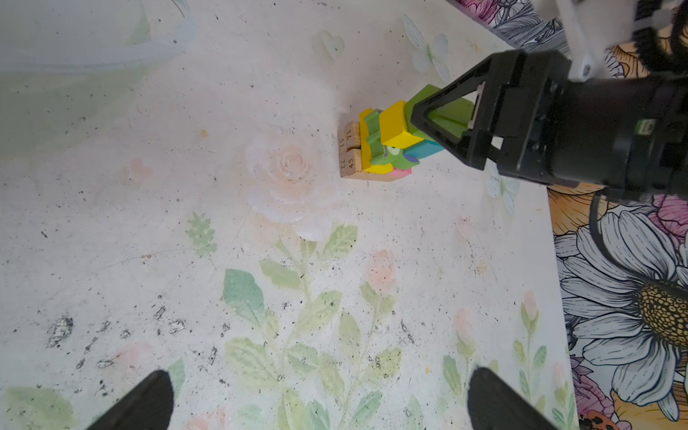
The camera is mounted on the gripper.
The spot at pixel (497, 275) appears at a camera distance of 0.493 meters.
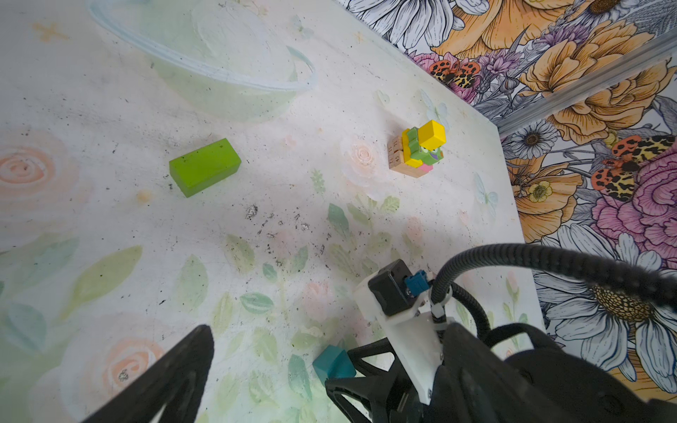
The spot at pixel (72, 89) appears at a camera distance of 0.224 meters.
